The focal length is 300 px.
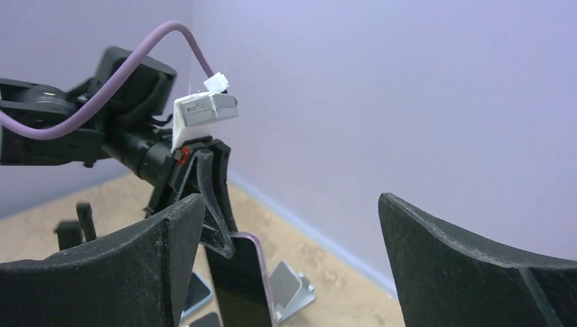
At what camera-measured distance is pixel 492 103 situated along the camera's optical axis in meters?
0.45

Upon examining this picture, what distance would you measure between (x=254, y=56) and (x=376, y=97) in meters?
0.31

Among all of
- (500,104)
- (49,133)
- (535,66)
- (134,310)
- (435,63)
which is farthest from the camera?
(435,63)

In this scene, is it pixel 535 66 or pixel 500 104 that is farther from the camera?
pixel 500 104

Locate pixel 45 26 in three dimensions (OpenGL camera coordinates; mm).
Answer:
(-456, 260, -535)

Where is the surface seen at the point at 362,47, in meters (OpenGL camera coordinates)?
(0.124, 0.219, -0.534)

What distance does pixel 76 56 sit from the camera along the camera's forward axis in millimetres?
596

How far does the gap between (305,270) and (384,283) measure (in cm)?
18.4

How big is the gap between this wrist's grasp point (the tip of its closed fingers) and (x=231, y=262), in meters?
0.22

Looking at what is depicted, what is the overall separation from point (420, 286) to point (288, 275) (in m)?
0.46

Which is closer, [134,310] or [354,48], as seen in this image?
[134,310]

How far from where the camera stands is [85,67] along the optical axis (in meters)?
0.62

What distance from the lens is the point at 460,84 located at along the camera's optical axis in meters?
0.46

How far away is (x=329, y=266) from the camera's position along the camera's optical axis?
2.239 feet

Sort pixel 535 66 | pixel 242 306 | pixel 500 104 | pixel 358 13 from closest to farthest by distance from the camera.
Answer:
1. pixel 242 306
2. pixel 535 66
3. pixel 500 104
4. pixel 358 13

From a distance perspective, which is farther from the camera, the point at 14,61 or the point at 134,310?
the point at 14,61

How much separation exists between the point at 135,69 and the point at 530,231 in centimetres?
60.2

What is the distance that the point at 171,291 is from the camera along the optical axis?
10.9 centimetres

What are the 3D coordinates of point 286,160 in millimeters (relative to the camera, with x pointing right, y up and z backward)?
(-18, 20, -732)

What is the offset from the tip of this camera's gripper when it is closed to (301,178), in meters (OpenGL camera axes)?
(0.020, -0.009, -0.574)

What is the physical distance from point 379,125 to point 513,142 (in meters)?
0.21

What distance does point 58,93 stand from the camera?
0.29 metres

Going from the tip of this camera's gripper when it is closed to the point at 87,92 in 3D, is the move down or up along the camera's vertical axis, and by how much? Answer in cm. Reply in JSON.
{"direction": "up", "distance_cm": 9.3}

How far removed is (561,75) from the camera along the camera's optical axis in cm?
39.2

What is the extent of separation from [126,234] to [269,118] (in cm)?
64.2

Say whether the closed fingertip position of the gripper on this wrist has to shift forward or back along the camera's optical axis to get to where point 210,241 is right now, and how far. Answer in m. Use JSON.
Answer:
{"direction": "forward", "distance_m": 0.180}

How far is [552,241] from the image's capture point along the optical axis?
0.46 metres
